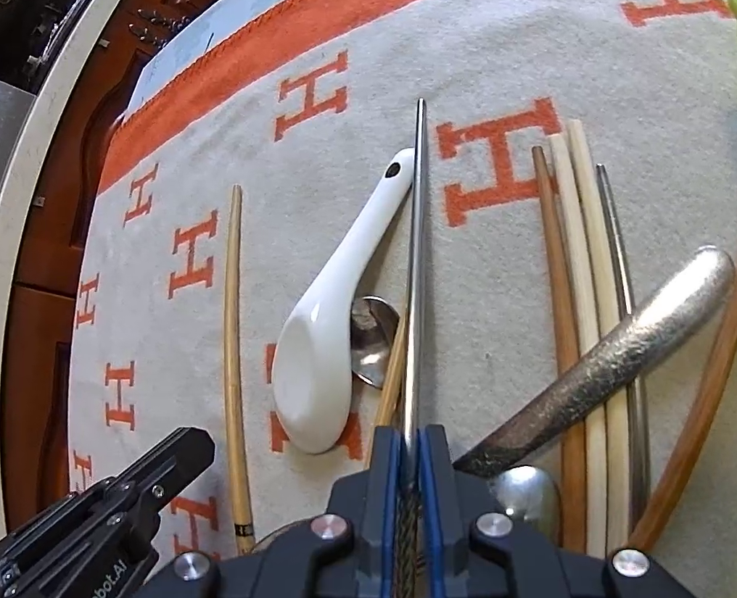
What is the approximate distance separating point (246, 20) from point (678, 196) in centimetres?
33.2

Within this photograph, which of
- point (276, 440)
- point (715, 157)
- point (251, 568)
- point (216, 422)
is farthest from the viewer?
point (216, 422)

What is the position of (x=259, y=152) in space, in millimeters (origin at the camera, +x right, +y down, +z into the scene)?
(-59, -78, 223)

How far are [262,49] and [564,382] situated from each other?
26.7 centimetres

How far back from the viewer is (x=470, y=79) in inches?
6.23

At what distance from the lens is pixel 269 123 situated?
0.224 m

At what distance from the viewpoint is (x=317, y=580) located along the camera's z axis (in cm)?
6.7

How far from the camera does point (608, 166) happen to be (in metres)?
0.122

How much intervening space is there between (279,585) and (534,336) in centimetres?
9.8

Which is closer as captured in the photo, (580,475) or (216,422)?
(580,475)

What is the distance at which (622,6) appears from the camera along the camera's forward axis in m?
0.126

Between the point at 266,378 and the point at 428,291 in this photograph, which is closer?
the point at 428,291

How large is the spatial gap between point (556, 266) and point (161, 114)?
1.113ft

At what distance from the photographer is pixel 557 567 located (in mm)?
61

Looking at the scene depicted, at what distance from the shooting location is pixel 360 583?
2.60 inches

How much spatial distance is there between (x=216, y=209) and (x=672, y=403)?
0.750 ft

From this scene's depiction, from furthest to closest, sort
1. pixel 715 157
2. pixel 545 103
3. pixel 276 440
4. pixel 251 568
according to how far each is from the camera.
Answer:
pixel 276 440
pixel 545 103
pixel 715 157
pixel 251 568

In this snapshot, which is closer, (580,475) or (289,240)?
(580,475)

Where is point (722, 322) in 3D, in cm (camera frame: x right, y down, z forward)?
(9.5, 0.5, 9.2)

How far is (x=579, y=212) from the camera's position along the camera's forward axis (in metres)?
0.121

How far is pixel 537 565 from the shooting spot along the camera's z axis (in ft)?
0.204

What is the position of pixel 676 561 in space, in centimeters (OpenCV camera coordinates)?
(8.4, 7.2, 8.5)

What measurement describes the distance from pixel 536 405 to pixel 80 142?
559 millimetres
